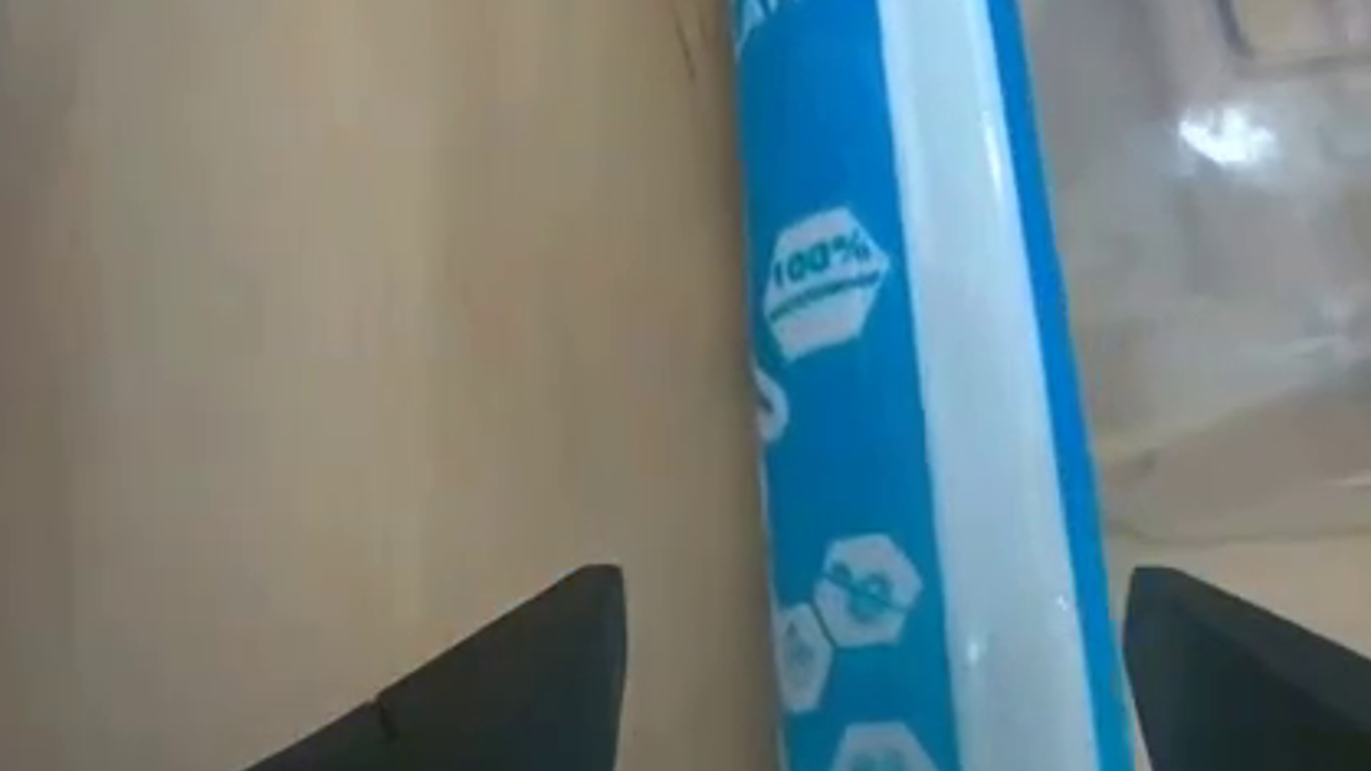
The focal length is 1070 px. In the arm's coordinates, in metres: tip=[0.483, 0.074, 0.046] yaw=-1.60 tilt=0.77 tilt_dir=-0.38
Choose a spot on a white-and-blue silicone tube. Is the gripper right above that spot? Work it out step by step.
White-and-blue silicone tube: pixel (926, 457)
Spot straight below the gripper: (800, 644)
Gap right in the picture ≈ 0.011 m
Gap up in the picture ≈ 0.021 m
Picture right, in the arm's axes = (cos(yaw), sin(yaw)) = (cos(-1.60), sin(-1.60)) = (-0.029, -1.000)
Picture up, in the arm's axes = (-sin(yaw), cos(yaw)) = (1.000, -0.029)
Move = gap right × picture right + gap up × picture up = 0.011 × (-0.029, -1.000) + 0.021 × (1.000, -0.029) = (0.021, -0.012) m
Goal = tip + move = (0.483, 0.074) + (0.021, -0.012) = (0.504, 0.062) m
Length of the move = √(0.021² + (-0.012)²) = 0.024 m
Lined up (within 0.02 m)? 0.024 ≥ 0.02, so no
